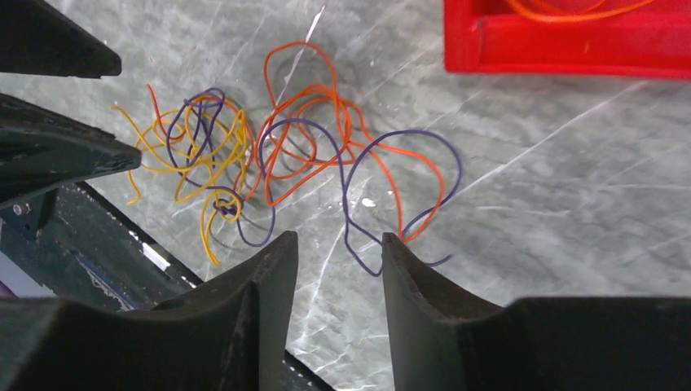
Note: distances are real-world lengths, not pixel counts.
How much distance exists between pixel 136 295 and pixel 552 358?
0.352 metres

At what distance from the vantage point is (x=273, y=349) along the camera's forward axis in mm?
98

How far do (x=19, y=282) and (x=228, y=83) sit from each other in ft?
1.074

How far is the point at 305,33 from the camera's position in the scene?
0.212m

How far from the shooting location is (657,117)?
16.4 cm

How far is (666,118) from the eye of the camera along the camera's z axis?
0.534 ft

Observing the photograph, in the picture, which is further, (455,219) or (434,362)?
(455,219)

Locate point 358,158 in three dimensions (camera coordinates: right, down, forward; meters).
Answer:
(0.004, -0.022, 0.216)

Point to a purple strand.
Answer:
[409, 131]

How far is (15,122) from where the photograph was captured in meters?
0.108

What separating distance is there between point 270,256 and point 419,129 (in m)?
0.124

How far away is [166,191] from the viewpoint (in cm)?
27.3

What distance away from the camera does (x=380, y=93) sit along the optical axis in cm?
20.4

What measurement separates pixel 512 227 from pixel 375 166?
0.085 m

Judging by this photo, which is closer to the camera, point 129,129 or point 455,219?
point 455,219

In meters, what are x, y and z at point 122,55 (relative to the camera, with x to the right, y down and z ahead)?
(-0.171, -0.103, 0.261)

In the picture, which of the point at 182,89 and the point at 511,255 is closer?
the point at 511,255

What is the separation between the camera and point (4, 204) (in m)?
0.129
